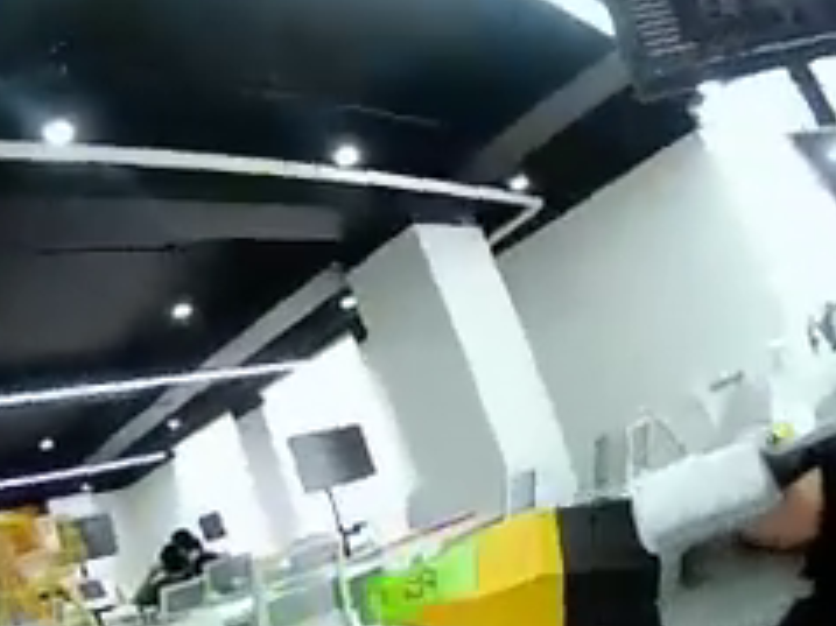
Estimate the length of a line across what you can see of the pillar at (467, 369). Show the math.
True span ≈ 101.4 cm
Edges: (387, 394), (534, 350)
Span in pixels = √((534 - 387)² + (394 - 350)²) = 153 px
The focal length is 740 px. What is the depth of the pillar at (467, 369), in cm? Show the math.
Depth = focal length × true span / span in pixels = 740 × 101.4 / 153 = 490.4 cm
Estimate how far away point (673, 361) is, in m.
4.734
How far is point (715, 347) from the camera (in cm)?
447.0
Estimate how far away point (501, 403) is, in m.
4.360
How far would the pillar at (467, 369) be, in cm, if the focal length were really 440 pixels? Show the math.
Depth = focal length × true span / span in pixels = 440 × 101.4 / 153 = 291.6 cm
